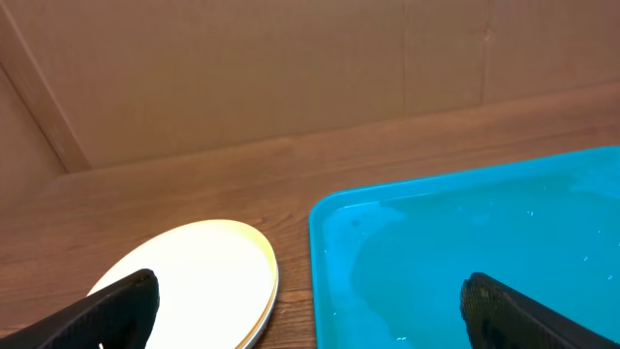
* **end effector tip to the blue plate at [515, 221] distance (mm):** 308
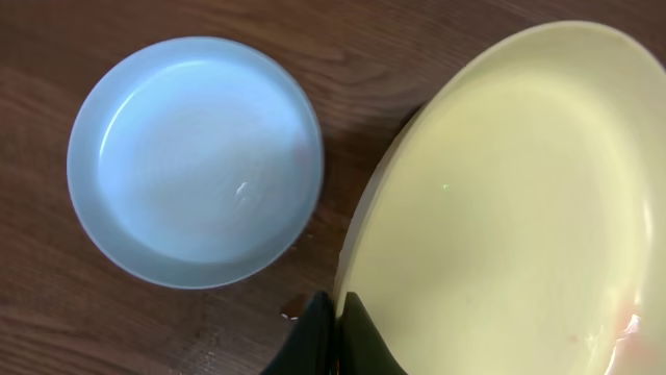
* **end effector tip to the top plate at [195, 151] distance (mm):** 211
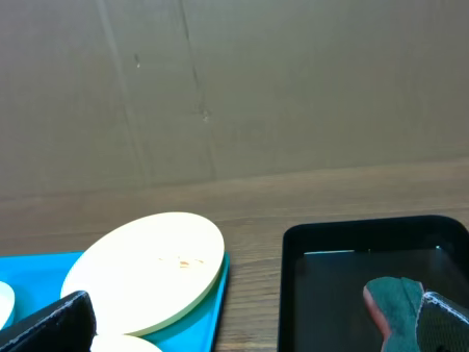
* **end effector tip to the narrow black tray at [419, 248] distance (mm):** 339
